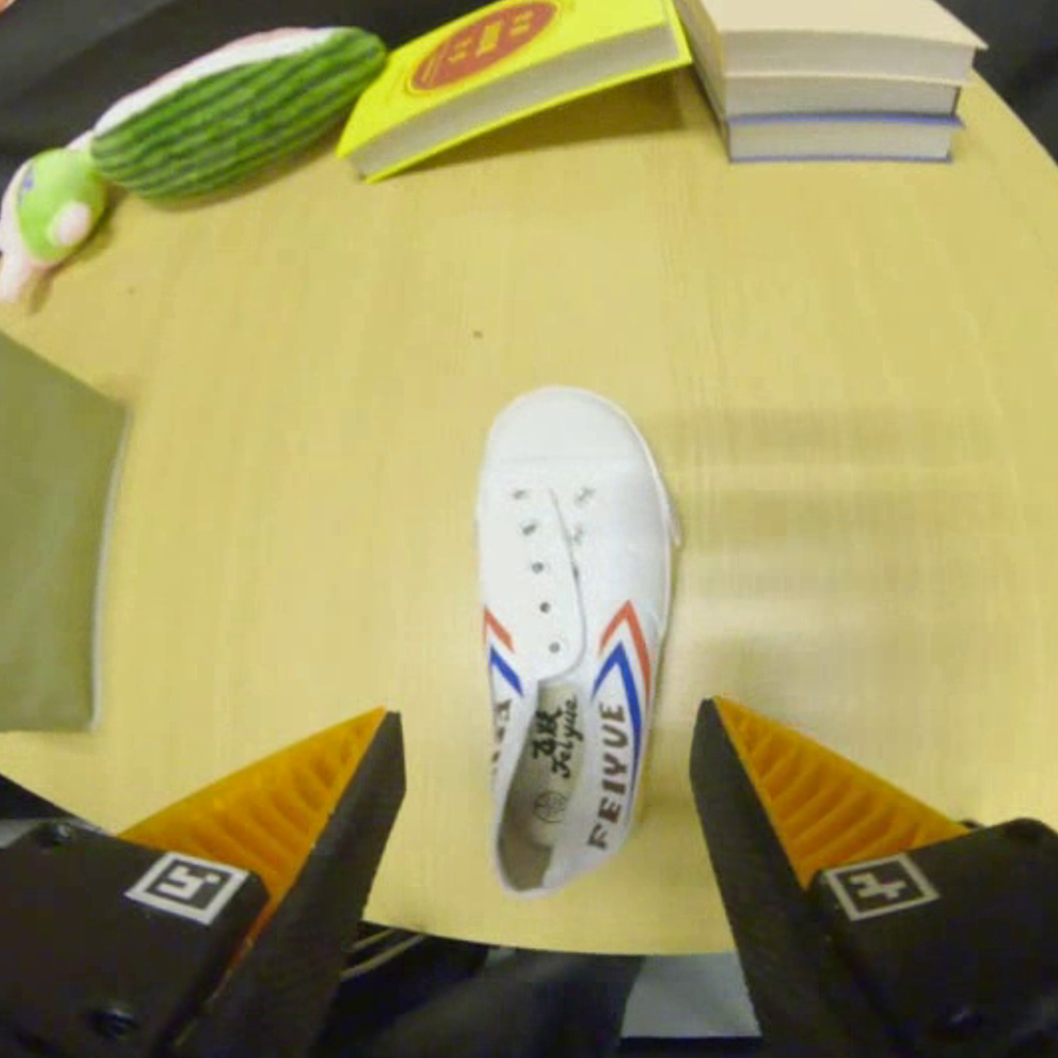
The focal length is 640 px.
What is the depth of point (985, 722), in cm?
22.9
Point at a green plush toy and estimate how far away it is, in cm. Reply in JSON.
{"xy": [198, 130], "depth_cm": 38.6}
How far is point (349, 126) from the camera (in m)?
0.423
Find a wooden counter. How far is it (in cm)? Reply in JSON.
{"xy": [891, 495], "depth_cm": 28.3}
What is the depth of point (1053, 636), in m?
0.234
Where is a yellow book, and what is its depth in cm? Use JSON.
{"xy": [517, 60], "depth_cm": 33.4}
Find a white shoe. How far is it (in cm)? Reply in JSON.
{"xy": [572, 614], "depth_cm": 24.7}
